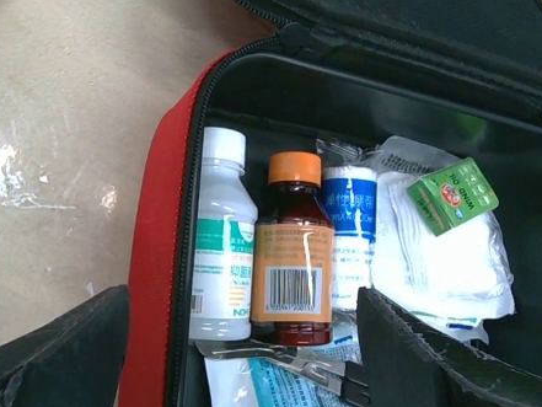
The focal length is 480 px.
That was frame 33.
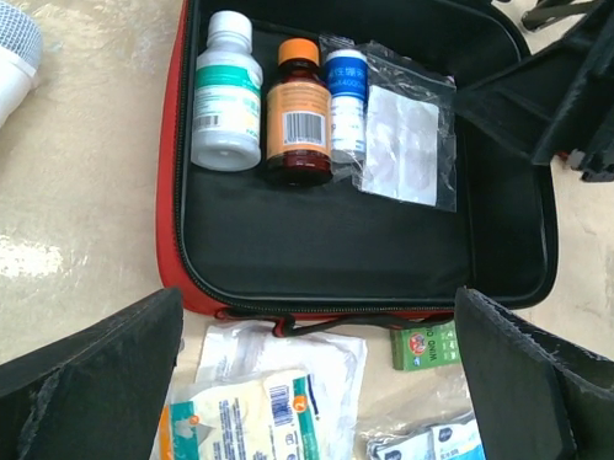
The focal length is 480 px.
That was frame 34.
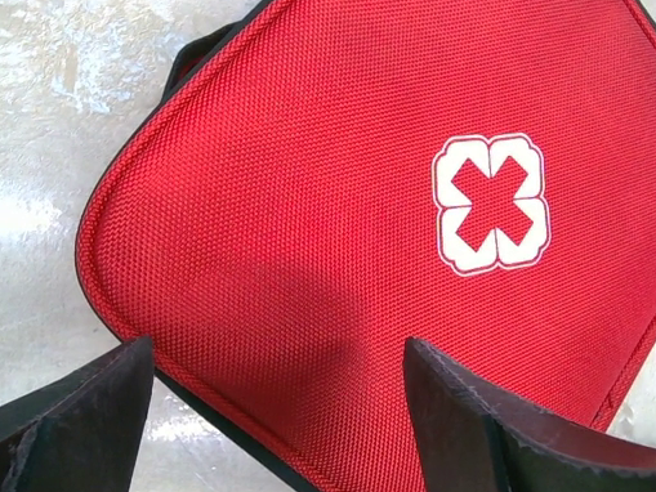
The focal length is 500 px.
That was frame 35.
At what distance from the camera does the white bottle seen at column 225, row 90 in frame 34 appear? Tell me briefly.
Roughly 29.1 cm from the viewpoint.

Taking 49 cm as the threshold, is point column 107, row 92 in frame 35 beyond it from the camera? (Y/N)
N

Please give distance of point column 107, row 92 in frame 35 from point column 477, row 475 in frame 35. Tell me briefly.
Roughly 22.8 cm in a straight line.

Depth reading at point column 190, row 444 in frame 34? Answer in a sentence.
It's about 27.5 cm away.

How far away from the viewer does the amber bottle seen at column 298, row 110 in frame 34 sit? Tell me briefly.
About 30.6 cm.

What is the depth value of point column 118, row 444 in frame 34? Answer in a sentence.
It's roughly 10.8 cm from the lens.

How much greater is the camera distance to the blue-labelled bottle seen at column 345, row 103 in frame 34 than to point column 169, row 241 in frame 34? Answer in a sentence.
The blue-labelled bottle seen at column 345, row 103 in frame 34 is farther by 9.5 cm.

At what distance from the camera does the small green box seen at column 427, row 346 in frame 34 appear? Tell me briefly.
Estimated at 34.6 cm.

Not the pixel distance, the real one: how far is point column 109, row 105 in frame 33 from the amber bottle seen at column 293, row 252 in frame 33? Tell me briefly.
About 12.2 cm.

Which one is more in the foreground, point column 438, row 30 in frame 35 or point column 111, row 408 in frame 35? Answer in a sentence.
Point column 111, row 408 in frame 35 is closer.

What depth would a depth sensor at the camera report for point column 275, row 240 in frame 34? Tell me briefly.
Roughly 33.0 cm.

